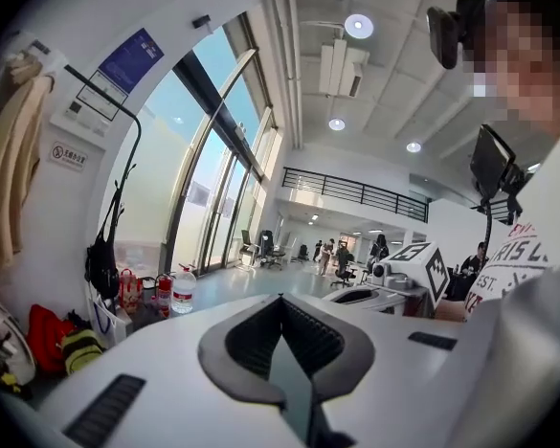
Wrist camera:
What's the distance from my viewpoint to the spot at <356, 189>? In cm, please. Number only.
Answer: 507.5
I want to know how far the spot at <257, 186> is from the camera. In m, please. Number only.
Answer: 4.176
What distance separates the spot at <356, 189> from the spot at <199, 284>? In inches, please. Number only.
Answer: 223.3
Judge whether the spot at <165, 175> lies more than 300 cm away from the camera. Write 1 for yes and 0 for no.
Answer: 0
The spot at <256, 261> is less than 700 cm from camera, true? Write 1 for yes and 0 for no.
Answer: 1
